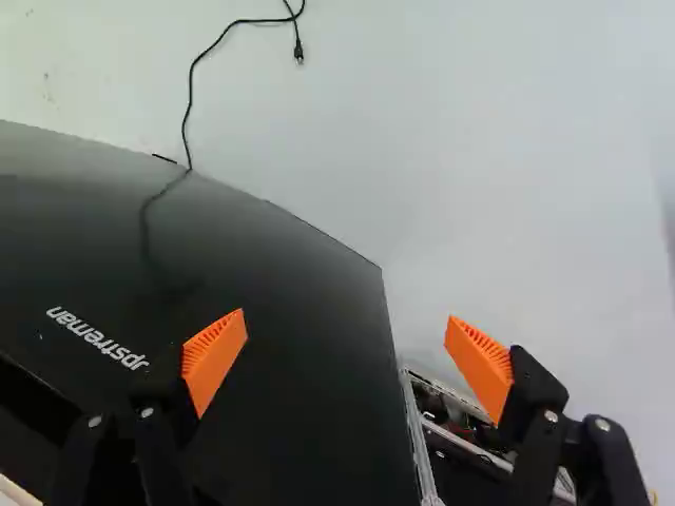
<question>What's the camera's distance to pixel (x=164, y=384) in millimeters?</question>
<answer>109 mm.</answer>
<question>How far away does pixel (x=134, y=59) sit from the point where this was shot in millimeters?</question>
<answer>811 mm.</answer>
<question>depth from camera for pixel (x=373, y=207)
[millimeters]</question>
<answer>832 mm.</answer>
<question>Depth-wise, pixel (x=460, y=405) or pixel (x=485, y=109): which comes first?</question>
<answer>Pixel (x=485, y=109).</answer>
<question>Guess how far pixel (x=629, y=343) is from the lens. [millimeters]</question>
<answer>846 mm.</answer>
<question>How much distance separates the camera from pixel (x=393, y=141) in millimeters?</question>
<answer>791 mm.</answer>
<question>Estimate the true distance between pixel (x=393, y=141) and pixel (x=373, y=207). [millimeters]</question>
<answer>210 mm.</answer>
